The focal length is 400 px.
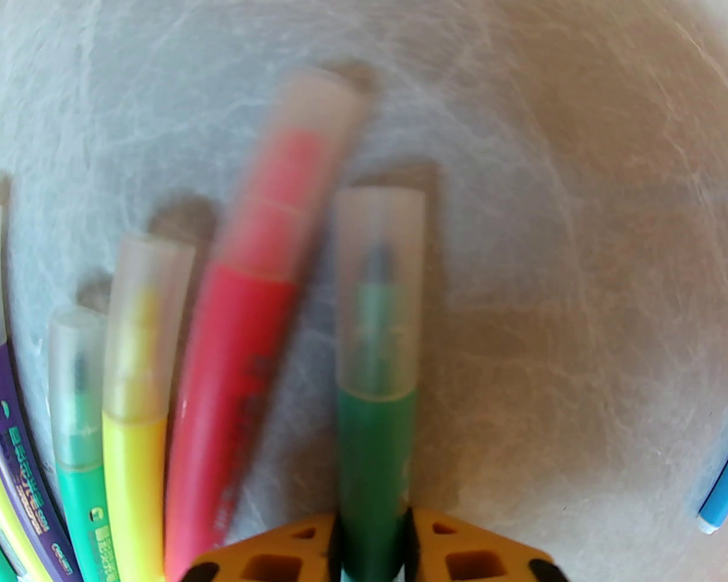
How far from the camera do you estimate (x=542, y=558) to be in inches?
2.31

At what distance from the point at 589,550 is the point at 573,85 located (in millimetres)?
147

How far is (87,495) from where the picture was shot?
69 mm

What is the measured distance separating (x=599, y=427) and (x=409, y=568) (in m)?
0.06

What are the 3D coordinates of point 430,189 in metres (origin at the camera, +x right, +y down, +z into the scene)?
(0.013, -0.020, 0.076)

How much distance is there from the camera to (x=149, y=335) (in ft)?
0.23

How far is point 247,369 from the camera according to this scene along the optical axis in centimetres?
7.2

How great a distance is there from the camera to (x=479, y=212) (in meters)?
0.08

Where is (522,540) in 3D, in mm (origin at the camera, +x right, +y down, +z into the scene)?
(48, 74, 95)

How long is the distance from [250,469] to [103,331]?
0.05m

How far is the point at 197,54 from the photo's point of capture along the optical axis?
6.7 cm

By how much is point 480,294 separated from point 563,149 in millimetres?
39

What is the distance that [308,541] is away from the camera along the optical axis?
0.07m

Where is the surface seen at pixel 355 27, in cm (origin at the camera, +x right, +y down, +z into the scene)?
(-0.2, -5.5, 6.9)

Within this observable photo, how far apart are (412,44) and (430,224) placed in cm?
3.9

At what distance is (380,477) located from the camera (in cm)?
7.2

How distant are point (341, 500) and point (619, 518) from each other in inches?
4.06

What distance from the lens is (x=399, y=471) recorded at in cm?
7.3
